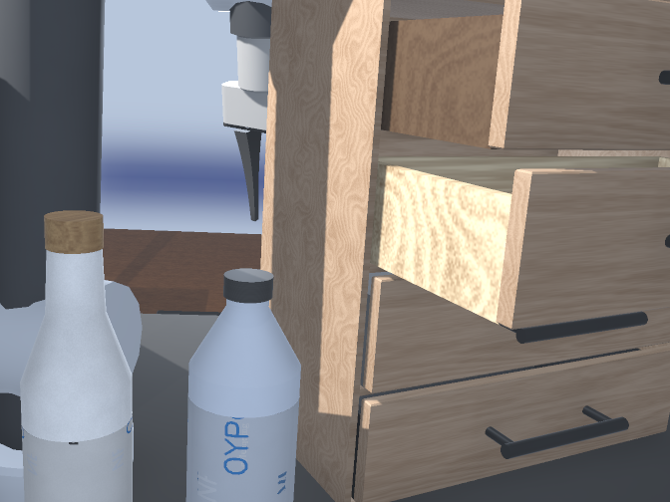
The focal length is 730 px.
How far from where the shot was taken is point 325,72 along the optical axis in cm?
52.1

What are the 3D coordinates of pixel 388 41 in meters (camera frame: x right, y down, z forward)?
(0.034, -0.134, 0.467)

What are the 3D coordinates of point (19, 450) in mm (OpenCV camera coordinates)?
(-228, 144, 517)

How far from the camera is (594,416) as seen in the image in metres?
0.612

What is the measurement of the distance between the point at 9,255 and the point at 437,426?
0.329m

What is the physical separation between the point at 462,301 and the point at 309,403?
205mm

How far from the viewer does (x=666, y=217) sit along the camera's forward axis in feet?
1.377

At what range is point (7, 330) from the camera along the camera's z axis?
0.488 meters

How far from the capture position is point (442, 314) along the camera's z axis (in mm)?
521

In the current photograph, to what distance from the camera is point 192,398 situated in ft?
1.436

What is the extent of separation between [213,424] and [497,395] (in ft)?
0.793

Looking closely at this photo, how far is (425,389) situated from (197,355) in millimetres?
185

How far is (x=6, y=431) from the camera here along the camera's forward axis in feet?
1.701

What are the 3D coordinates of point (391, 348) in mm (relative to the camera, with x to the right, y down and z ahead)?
(39, 67, 506)

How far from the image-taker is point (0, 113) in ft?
1.555

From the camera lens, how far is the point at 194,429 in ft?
1.441

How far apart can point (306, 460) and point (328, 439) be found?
0.048 metres

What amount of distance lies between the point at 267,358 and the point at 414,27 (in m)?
0.217
